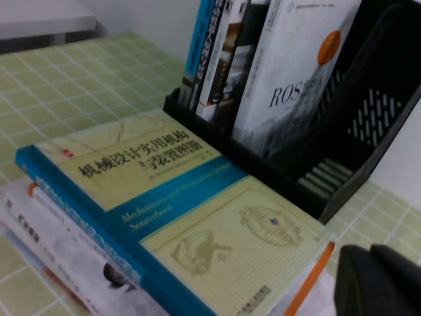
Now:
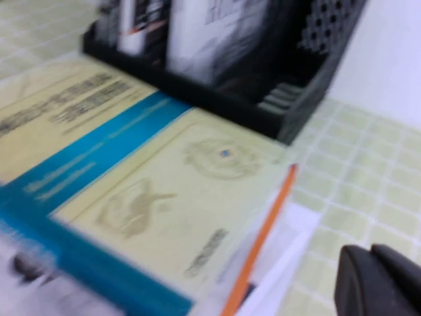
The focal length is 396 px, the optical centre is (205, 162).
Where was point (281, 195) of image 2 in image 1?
[315, 267]
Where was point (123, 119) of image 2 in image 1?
[195, 174]
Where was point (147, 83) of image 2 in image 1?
[213, 148]
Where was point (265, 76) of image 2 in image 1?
[311, 153]
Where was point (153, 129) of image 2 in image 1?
[218, 188]
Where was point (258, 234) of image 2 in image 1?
[292, 297]
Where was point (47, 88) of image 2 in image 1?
[138, 137]
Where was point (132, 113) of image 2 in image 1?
[202, 171]
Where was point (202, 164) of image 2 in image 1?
[255, 226]
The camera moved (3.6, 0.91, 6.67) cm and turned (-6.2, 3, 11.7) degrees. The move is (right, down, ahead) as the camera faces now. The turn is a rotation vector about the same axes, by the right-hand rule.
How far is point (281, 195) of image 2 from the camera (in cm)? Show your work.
In image 1: (315, 267)
Lens distortion: small
Corrected for the turn = (315, 267) rotated by (6.2, -3, -11.7) degrees = (305, 200)
Shift in x = 305 − 281 = 24 px
Pixels from centre = 305 − 205 = 100 px
Depth = (focal length × move right − pixels from centre × move ahead) / shift = (396 × 3.6 − 100 × 6.67) / 24 = (1425.6 − 667) / 24 = 758.6 / 24 = 31.6 cm
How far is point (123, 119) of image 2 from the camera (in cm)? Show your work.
In image 1: (195, 174)
Lens distortion: small
Corrected for the turn = (195, 174) rotated by (6.2, -3, -11.7) degrees = (173, 135)
Shift in x = 173 − 123 = 50 px
Pixels from centre = 173 − 205 = -32 px
Depth = (focal length × move right − pixels from centre × move ahead) / shift = (396 × 3.6 − (-32) × 6.67) / 50 = (1425.6 − (-213.44)) / 50 = 1639.04 / 50 = 32.8 cm
